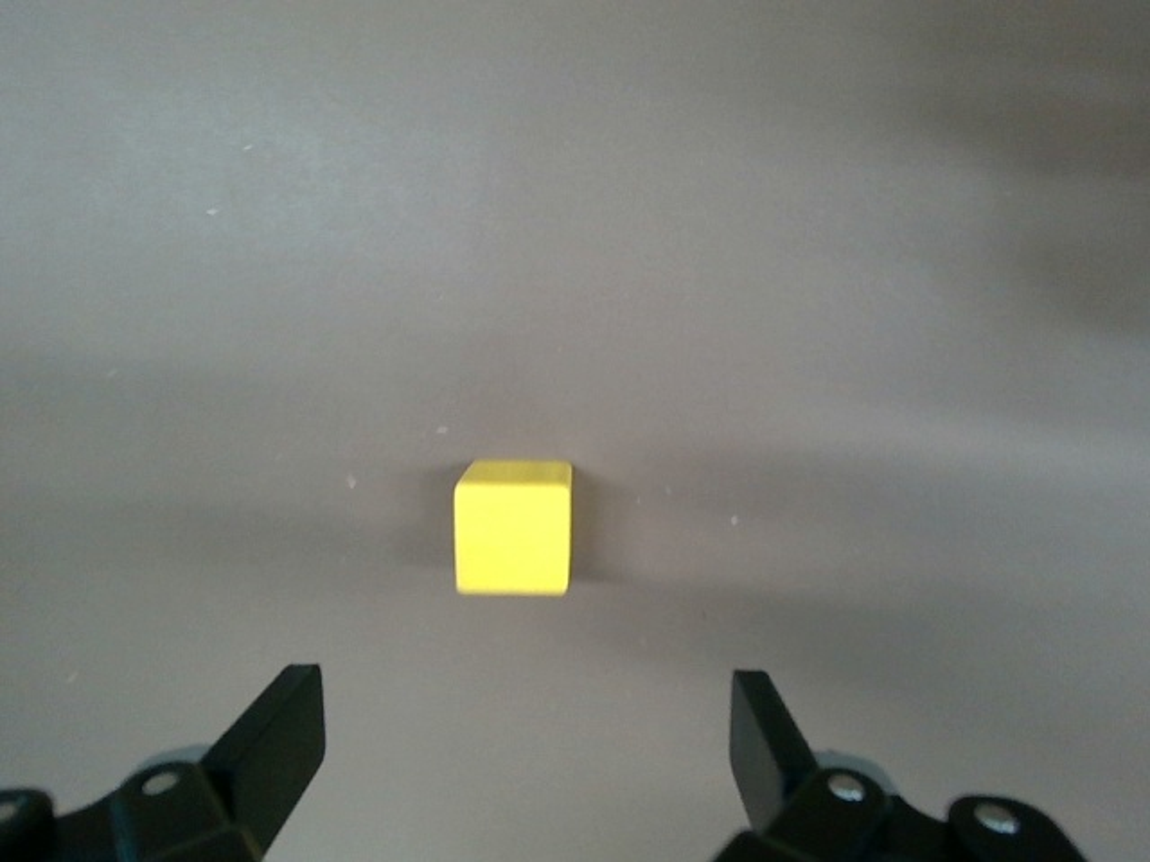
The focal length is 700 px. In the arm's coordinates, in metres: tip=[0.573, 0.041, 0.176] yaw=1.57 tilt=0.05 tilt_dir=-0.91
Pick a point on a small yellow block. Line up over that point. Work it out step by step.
Small yellow block: at (513, 503)
Where the gripper would land: (563, 525)
Error right in the image ≈ -0.021 m
Error up in the image ≈ 0.009 m
Image right, in the arm's axes = (cos(yaw), sin(yaw)) = (cos(1.57), sin(1.57)) = (0.001, 1.000)
Image up, in the arm's axes = (-sin(yaw), cos(yaw)) = (-1.000, 0.001)
Move = error right × image right + error up × image up = -0.021 × (0.001, 1.000) + 0.009 × (-1.000, 0.001) = (-0.009, -0.021) m
Goal = tip + move = (0.573, 0.041) + (-0.009, -0.021) = (0.564, 0.020) m
Length of the move = √((-0.009)² + (-0.021)²) = 0.023 m
Lined up to begin with (within 0.02 m)? 0.023 ≥ 0.02, so no
